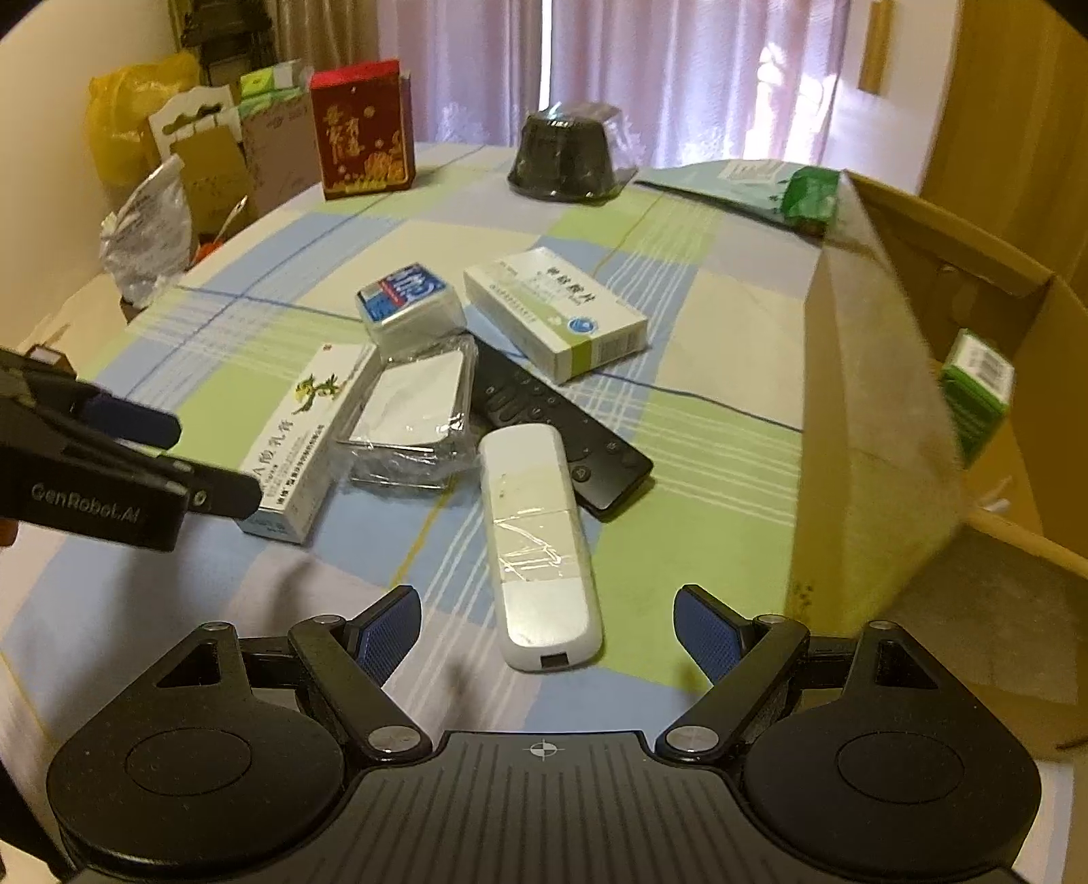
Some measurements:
1. How much distance separates the camera from the plastic-wrapped white pack in cm? Return JSON.
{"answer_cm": 23}
2. Find the distance between the cardboard box seen at column 878, row 381 and the white remote seen at column 541, row 545. Answer in cm. Return JSON.
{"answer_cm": 15}
3. I'm trying to figure out if the white remote seen at column 541, row 545 or the black remote seen at column 565, row 426 is closer to the camera. Which? Return JSON.
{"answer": "white remote"}
4. Work out which of the cardboard box and the checked tablecloth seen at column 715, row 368 is closer to the camera. Return JSON.
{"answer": "cardboard box"}
5. Check whether the width of the white remote seen at column 541, row 545 is under 5.6 centimeters. Return JSON.
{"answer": true}
